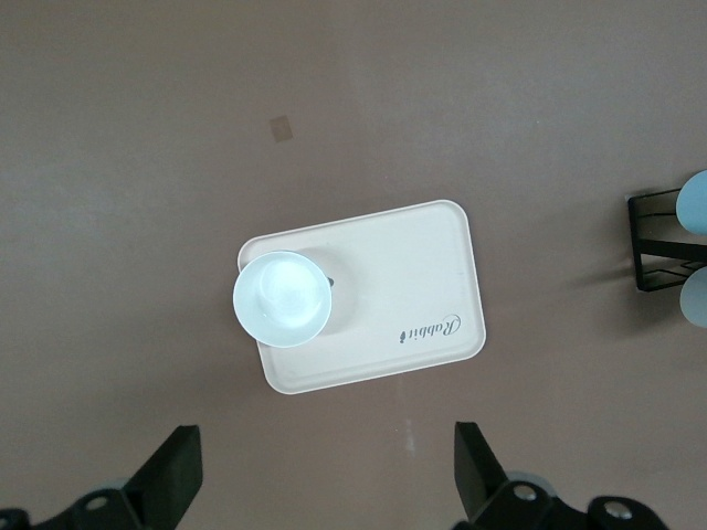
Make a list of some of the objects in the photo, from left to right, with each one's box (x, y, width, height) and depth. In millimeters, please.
1. white cup: [233, 251, 98, 97]; 559 mm
2. white rectangular tray: [239, 200, 247, 194]; 577 mm
3. black metal rack: [627, 189, 80, 103]; 566 mm

